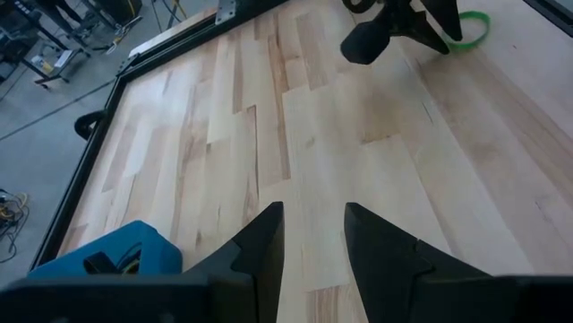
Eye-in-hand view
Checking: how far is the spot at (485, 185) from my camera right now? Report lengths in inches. Maybe 9.8 in.
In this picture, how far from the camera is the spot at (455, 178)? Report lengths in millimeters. 264 mm, roughly.
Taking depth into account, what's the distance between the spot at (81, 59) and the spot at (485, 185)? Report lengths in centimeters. About 488.3 cm apart.
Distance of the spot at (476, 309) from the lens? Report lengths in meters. I'd say 0.042 m.
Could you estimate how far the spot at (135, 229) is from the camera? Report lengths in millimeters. 318 mm.
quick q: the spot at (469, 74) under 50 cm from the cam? yes
